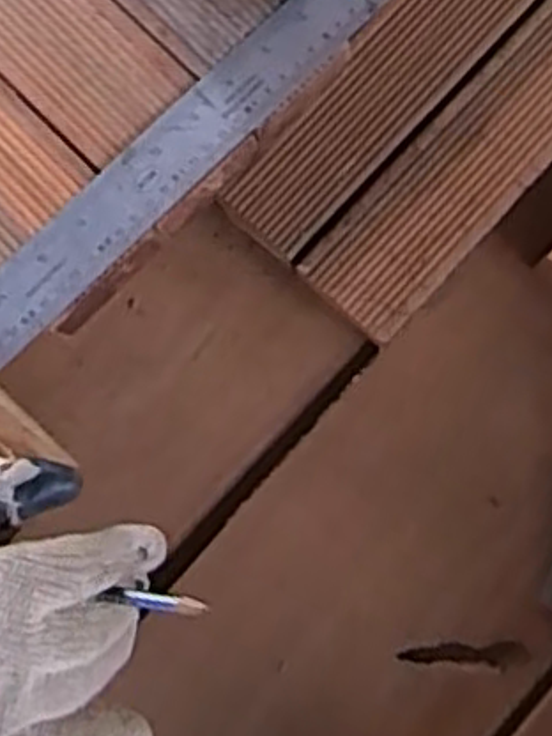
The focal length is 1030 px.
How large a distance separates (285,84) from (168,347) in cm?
21.3

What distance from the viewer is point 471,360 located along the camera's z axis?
64.5 centimetres

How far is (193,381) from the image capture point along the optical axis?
0.658 meters

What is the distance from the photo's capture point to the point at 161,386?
658mm

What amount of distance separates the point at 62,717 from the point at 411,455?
25.7 centimetres

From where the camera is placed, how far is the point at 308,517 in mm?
640

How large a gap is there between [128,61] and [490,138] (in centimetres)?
23.1

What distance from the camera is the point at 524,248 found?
2.110ft

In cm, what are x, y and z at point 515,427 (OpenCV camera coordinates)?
(14.5, 3.3, 64.2)

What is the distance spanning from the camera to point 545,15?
2.026ft

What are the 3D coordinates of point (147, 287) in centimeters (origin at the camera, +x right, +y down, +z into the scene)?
(-8.2, -5.3, 66.2)

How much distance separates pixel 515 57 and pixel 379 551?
1.015ft

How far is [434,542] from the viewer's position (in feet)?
2.094

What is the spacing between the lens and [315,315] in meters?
0.657

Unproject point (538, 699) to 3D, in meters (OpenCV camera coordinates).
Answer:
(0.152, 0.186, 0.638)

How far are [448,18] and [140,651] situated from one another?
0.412m

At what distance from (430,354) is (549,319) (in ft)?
0.250

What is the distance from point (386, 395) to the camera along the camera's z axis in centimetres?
64.8
